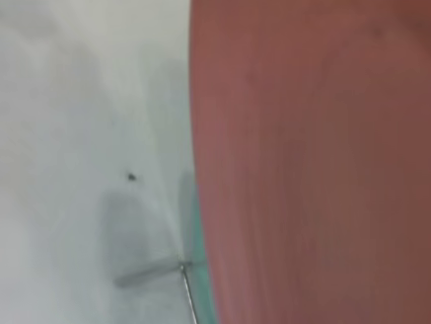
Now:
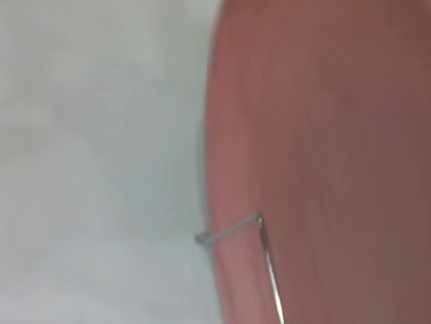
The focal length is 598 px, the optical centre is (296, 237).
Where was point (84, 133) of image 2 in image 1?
[10, 186]
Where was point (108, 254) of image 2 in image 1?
[31, 288]
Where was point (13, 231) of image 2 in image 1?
out of view
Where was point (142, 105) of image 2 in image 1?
[62, 162]
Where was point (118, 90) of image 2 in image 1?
[41, 149]
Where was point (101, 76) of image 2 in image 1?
[26, 137]
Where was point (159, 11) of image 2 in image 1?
[77, 84]
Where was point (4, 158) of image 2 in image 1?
out of view
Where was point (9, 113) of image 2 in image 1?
out of view
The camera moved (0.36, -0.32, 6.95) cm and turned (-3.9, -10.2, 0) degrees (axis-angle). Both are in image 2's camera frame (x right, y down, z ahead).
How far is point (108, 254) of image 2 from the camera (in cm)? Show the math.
Same point in image 1: (31, 288)
Lens distortion: small
With the camera's turn undone = (31, 288) rotated by (3.9, 10.2, 0) degrees = (151, 245)
Shift in x = 151 - 108 = 43 px
Pixels from centre = 151 - 296 = -145 px
Depth = (focal length * move right - pixels from centre * move ahead) / shift = (598 * 0.36 - (-145) * 6.95) / 43 = (215.28 - (-1007.75)) / 43 = 1223.03 / 43 = 28.4 cm
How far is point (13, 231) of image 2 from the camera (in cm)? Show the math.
Same point in image 1: out of view, so can't triangulate
Estimated depth ≈ 26.6 cm
